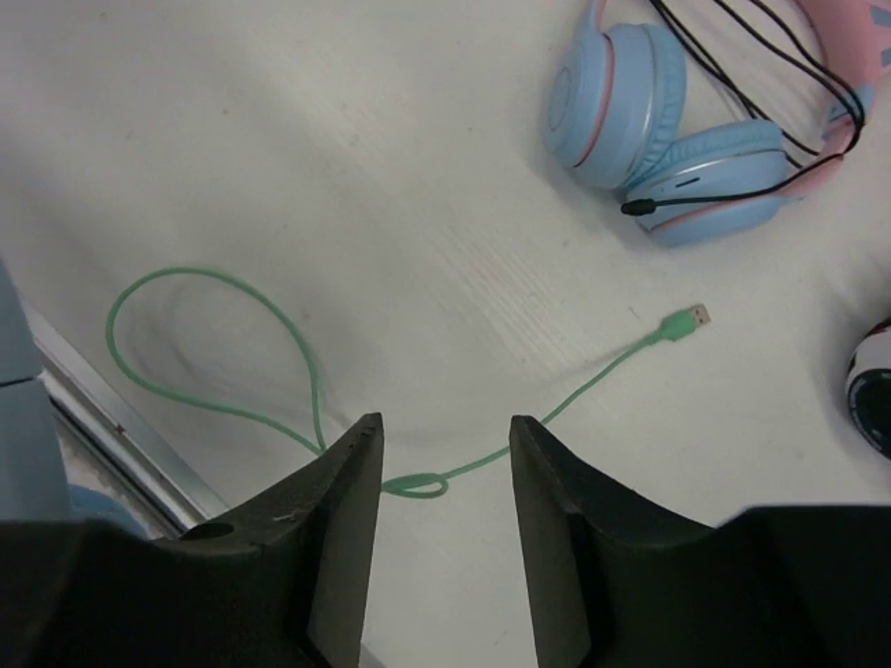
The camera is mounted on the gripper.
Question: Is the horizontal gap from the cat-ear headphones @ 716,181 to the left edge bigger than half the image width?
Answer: yes

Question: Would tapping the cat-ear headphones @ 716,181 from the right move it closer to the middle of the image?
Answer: yes

